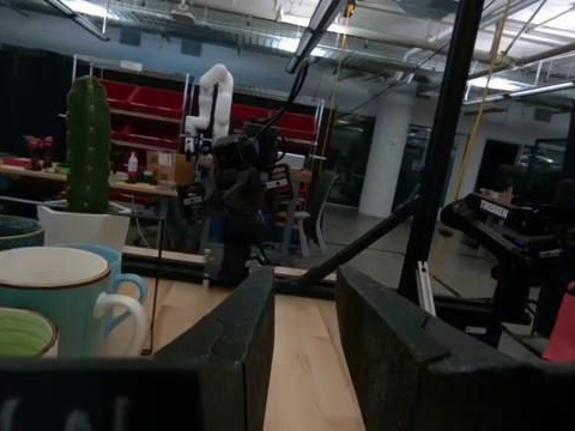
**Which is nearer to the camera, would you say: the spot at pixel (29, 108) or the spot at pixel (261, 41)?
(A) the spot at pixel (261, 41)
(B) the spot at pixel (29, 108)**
(B) the spot at pixel (29, 108)

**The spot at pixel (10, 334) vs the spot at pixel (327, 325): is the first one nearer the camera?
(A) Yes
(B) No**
(A) Yes

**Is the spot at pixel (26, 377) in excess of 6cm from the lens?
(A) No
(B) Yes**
(A) No

